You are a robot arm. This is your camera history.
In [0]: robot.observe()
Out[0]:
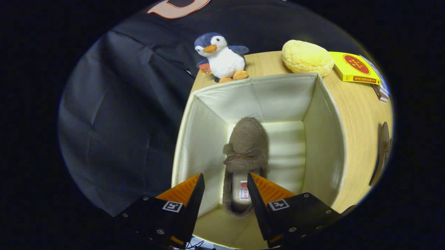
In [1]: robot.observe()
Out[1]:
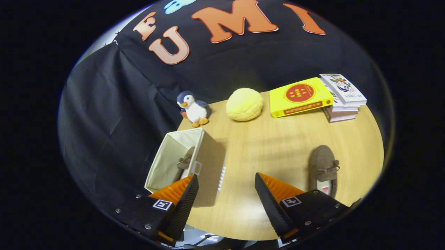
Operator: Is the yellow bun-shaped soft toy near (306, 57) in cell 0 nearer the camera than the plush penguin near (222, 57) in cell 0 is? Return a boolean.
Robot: True
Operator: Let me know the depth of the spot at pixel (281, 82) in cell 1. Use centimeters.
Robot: Close to 58.2 centimeters.
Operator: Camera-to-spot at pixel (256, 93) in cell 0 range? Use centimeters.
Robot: Estimated at 16.1 centimeters.
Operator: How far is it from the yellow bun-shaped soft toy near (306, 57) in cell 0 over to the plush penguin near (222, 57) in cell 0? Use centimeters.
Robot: About 25.0 centimeters.
